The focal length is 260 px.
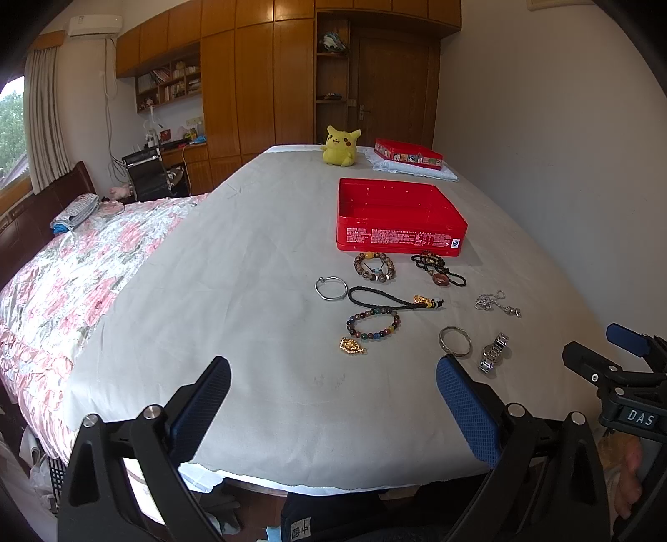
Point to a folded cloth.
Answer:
(75, 213)

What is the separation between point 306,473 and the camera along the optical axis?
7.78 inches

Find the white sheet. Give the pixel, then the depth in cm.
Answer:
[250,259], 43.5 cm

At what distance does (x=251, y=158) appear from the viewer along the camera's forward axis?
2.21m

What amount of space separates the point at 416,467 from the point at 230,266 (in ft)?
1.33

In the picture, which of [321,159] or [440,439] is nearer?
[440,439]

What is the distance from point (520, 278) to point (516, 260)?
0.07 metres

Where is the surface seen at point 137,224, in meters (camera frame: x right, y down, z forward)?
(-1.274, -0.390, 1.272)

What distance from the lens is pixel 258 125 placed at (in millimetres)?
1993

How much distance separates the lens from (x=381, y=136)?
2554mm

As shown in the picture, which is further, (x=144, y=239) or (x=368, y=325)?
(x=144, y=239)

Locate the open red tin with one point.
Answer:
(400,217)

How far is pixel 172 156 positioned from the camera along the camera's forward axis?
2087 millimetres

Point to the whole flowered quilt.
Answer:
(63, 284)

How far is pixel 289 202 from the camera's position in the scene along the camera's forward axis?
2.055ft

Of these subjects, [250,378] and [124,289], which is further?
[124,289]

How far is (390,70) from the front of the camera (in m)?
2.01

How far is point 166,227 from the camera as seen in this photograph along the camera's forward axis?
1200 millimetres

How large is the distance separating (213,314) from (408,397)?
278 mm

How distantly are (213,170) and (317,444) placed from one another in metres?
2.74

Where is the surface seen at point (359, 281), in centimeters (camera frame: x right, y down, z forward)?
(4.0, -0.4, 39.6)
